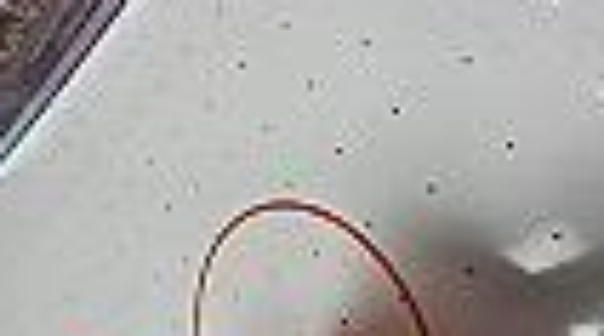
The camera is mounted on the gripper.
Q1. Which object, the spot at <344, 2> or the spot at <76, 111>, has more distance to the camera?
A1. the spot at <76, 111>

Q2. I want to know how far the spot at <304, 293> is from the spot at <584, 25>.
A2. around 119 millimeters

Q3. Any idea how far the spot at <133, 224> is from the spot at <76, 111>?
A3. around 77 millimeters

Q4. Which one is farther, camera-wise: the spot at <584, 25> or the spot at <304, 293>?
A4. the spot at <304, 293>

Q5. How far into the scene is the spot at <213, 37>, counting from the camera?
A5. around 207 millimeters

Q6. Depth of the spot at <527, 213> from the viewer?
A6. around 121 millimeters

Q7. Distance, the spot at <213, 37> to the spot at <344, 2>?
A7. around 66 millimeters

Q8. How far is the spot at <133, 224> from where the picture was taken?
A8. around 259 millimeters

